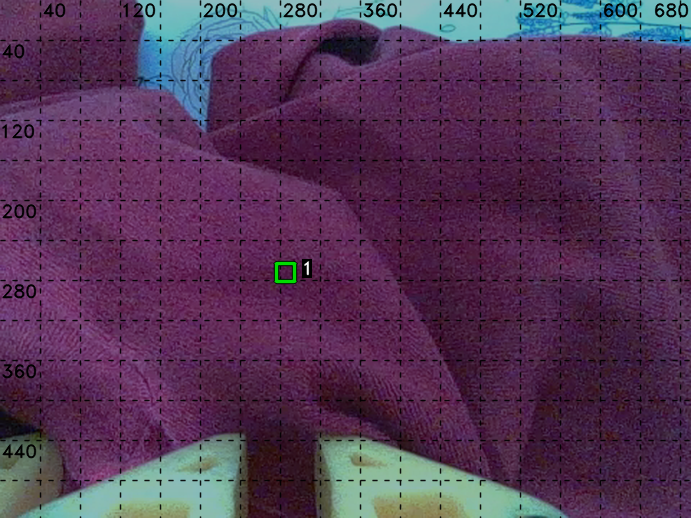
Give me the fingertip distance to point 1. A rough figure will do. 3 centimeters
